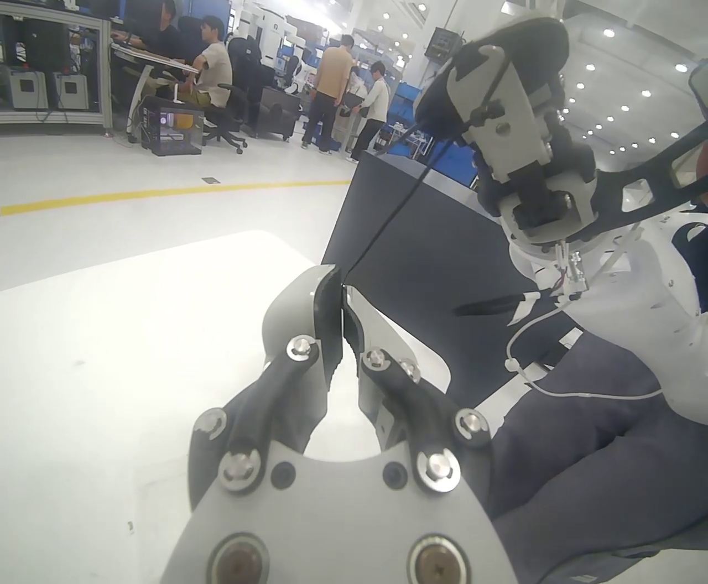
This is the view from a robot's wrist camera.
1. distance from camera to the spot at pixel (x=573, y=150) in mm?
108 millimetres.
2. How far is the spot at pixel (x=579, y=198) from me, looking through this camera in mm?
125 millimetres.
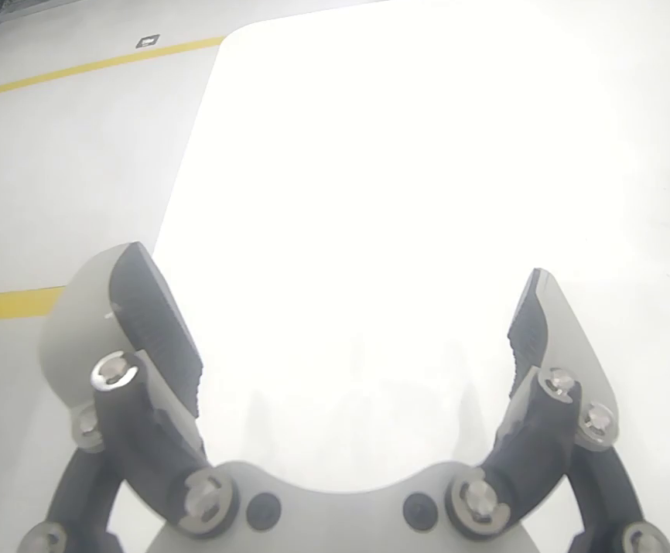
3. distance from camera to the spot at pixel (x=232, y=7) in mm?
2204 millimetres.
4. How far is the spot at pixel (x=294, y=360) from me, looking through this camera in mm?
229 millimetres.
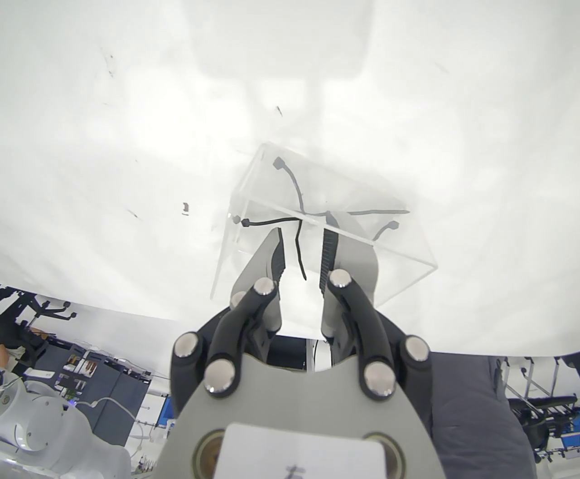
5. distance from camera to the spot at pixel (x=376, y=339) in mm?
66 millimetres.
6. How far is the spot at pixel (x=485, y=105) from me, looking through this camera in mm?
84 millimetres.
